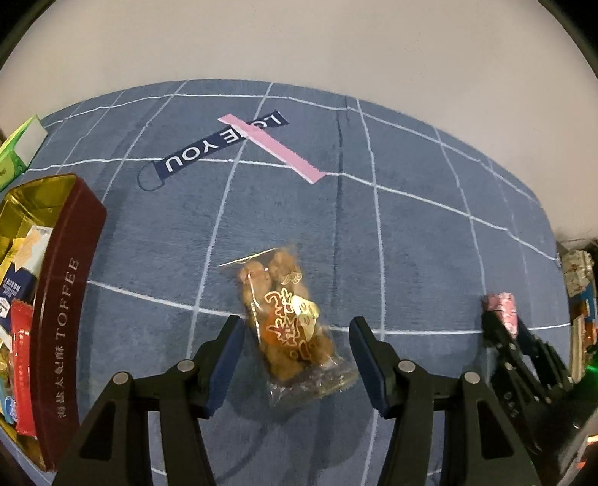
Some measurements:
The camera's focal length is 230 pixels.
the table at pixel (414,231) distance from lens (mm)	185
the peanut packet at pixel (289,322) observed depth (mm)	119
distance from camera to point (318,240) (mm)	166
